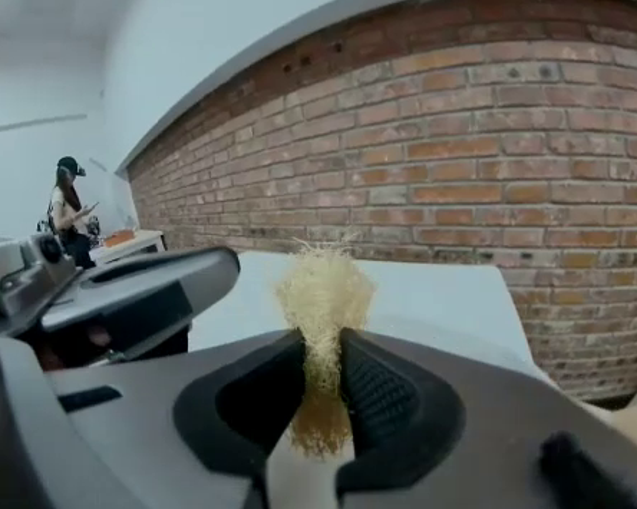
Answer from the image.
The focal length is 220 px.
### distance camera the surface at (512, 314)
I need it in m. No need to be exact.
0.29

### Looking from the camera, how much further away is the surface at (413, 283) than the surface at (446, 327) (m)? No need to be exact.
0.14

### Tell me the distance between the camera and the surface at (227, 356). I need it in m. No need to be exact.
0.08

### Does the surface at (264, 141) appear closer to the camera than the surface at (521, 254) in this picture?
no

